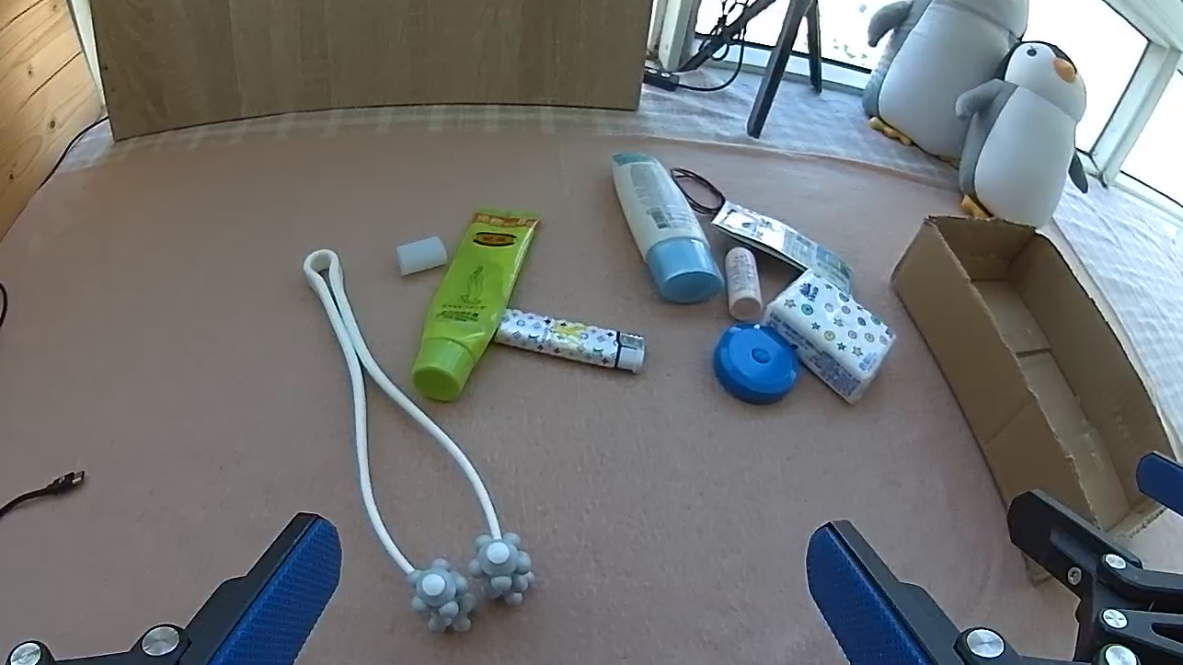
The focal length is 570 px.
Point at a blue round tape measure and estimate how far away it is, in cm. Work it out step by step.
Pixel: (753, 358)
Edge pixels: (723, 334), (785, 395)
Apparent size = √((785 - 723)² + (395 - 334)²) = 87 px
True size ≈ 5.0 cm
Distance from the camera = focal length · true size / apparent size = 570 · 5.0 / 87 = 32.8 cm
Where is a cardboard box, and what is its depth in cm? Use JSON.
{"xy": [1044, 383], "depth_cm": 33.8}
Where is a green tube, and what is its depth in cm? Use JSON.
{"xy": [467, 308], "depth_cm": 30.5}
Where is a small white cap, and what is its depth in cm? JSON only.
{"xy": [421, 254], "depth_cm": 33.5}
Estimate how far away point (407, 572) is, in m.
0.22
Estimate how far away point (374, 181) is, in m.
0.39
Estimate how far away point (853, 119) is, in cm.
56.0
